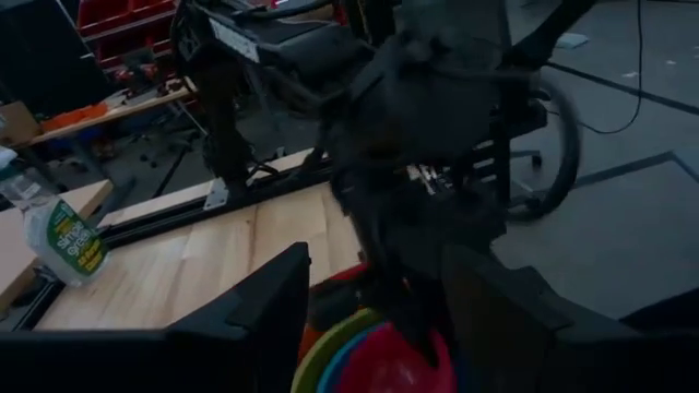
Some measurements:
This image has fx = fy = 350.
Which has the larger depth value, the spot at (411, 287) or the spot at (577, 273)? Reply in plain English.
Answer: Of the spot at (411, 287) and the spot at (577, 273), the one sitting further away is the spot at (577, 273).
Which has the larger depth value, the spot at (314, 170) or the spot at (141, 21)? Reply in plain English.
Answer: Of the spot at (314, 170) and the spot at (141, 21), the one sitting further away is the spot at (141, 21).
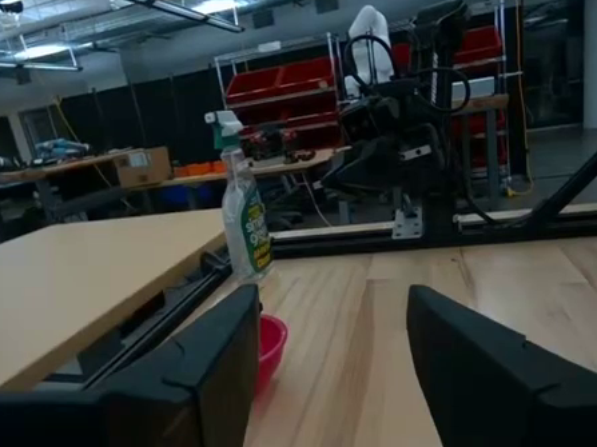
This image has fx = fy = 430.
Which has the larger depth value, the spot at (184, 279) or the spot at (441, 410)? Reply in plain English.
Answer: Of the spot at (184, 279) and the spot at (441, 410), the one sitting further away is the spot at (184, 279).
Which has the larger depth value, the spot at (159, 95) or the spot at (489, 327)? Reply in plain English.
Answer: Of the spot at (159, 95) and the spot at (489, 327), the one sitting further away is the spot at (159, 95).
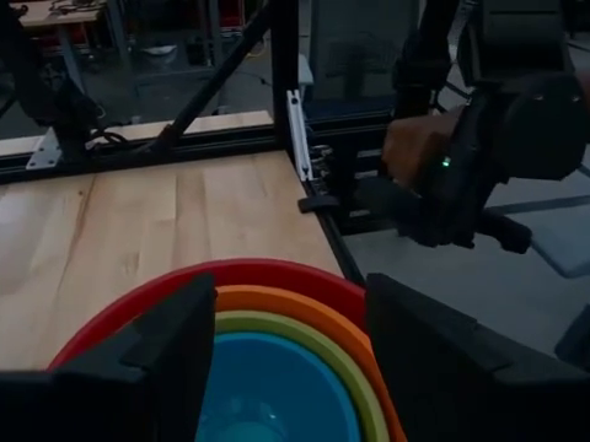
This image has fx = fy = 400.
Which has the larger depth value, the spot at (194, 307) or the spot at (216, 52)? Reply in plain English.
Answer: Of the spot at (194, 307) and the spot at (216, 52), the one sitting further away is the spot at (216, 52).
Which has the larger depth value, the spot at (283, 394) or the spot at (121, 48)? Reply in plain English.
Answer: Of the spot at (283, 394) and the spot at (121, 48), the one sitting further away is the spot at (121, 48).
